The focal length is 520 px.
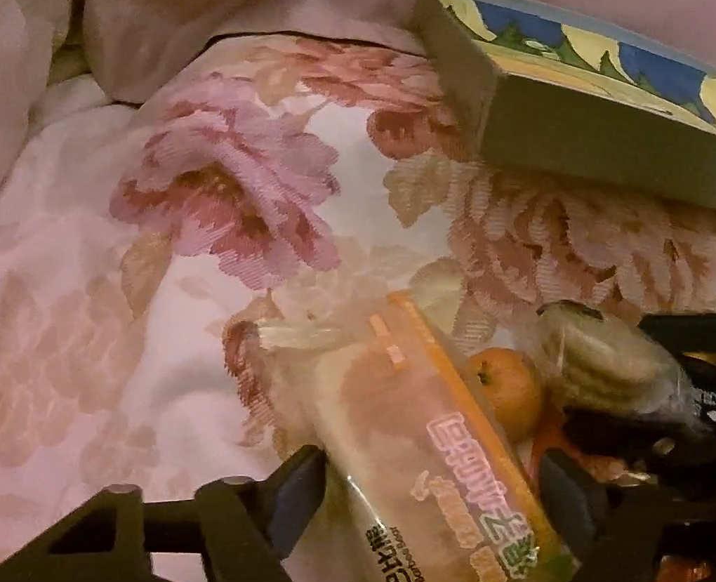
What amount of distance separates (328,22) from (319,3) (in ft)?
0.21

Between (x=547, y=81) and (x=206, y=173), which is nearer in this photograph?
(x=547, y=81)

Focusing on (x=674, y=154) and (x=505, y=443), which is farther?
(x=674, y=154)

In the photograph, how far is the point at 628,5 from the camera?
0.37 m

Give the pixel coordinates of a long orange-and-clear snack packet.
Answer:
(427, 454)

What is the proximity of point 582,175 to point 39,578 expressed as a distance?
7.88 inches

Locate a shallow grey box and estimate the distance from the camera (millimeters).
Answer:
(651,138), 166 millimeters

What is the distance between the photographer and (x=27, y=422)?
169mm

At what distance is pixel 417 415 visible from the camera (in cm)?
13.9

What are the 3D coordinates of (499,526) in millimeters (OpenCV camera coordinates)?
(33, 57, 115)

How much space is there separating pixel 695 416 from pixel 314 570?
160mm

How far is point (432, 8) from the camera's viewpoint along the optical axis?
0.923ft

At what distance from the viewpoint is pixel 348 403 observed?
0.15 meters

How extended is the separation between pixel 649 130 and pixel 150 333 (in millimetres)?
197

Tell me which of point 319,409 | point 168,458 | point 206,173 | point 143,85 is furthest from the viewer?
point 143,85

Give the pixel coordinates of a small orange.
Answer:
(507, 391)

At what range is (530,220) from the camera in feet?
0.72

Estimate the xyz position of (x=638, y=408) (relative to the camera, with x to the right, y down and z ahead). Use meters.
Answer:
(0.101, 0.042, 0.168)

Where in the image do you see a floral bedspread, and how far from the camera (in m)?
[230,201], 0.210 m

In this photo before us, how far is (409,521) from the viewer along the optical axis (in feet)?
0.39

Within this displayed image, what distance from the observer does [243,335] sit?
0.627 feet
